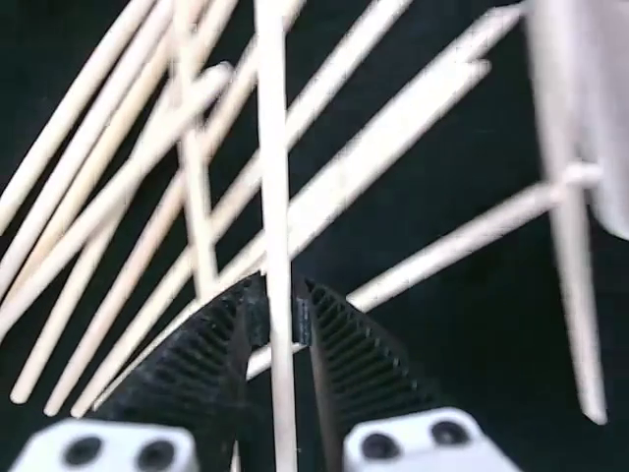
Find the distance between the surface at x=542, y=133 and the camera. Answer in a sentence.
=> Looking through the camera, the surface at x=542, y=133 is about 15.2 cm away.
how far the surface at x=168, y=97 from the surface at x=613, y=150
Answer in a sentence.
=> As the crow flies, the surface at x=168, y=97 to the surface at x=613, y=150 is 14.7 cm.
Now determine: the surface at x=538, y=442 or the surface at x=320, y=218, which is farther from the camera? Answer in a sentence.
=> Seen from the camera, of the surface at x=538, y=442 and the surface at x=320, y=218 the further one is the surface at x=538, y=442.
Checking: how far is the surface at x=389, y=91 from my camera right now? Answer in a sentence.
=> The surface at x=389, y=91 lies at roughly 14.4 cm from the camera.
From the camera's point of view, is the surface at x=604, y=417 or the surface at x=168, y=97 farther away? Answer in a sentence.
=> Of the surface at x=168, y=97 and the surface at x=604, y=417, the one farther from the camera is the surface at x=604, y=417.
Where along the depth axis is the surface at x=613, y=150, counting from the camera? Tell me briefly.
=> The surface at x=613, y=150 sits 15.0 cm from the camera.
